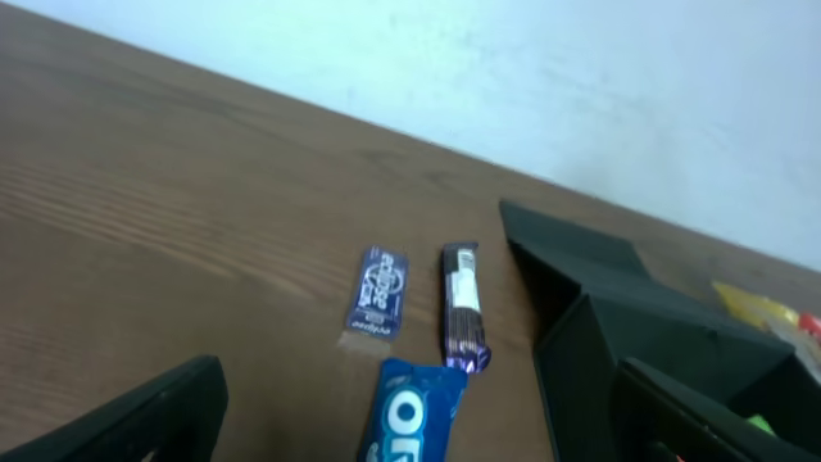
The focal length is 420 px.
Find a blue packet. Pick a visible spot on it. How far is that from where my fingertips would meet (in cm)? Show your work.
Where the fingertips would meet: pixel (409, 379), depth ≈ 9.5 cm
Blue packet: pixel (420, 390), depth ≈ 24.8 cm
Forward = object depth - fingertip depth = 24.8 - 9.5 = 15.3 cm
Right of the fingertips ≈ 0.5 cm
Down from the fingertips ≈ 6.1 cm
Distance = sqrt(forward^2 + right^2 + down^2) = sqrt(15.3^2 + 0.5^2 + 6.1^2) = 16.5 cm
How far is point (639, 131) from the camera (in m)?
0.641
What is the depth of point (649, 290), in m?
0.400
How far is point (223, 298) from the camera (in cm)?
29.6
